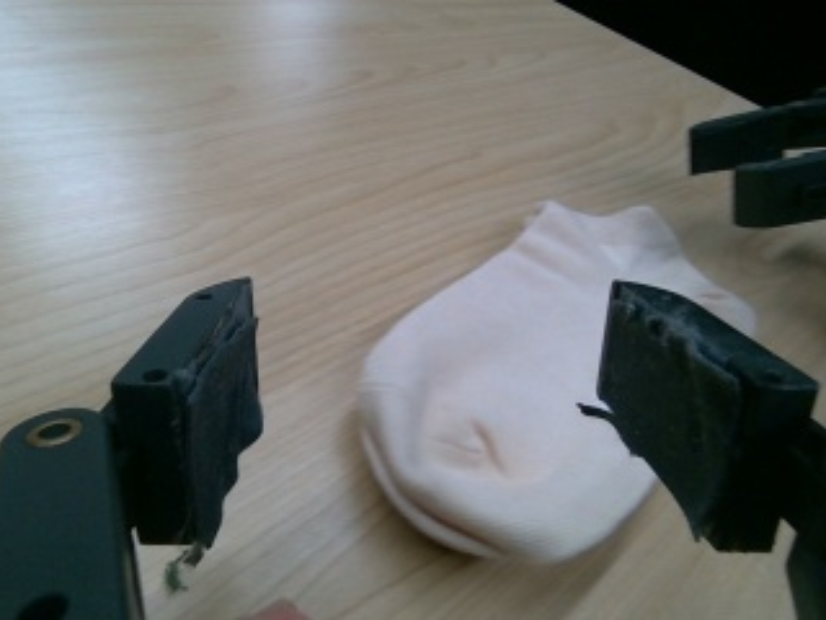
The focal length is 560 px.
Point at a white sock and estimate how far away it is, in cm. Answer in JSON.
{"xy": [509, 474], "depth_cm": 14.4}
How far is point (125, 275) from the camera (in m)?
0.18
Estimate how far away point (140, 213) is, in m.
0.20
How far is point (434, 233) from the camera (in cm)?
23.3
